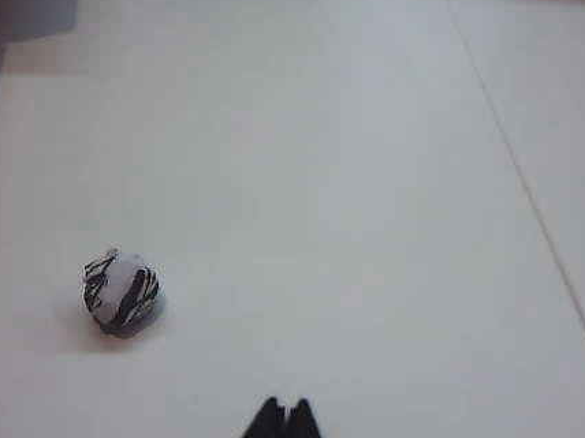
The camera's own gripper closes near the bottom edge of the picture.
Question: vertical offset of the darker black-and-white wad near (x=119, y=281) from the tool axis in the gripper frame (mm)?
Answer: 75 mm down.

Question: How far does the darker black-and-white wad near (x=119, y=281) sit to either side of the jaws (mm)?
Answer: 81 mm to the left.

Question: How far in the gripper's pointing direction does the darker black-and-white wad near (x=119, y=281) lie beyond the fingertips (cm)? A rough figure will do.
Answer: ~12 cm.

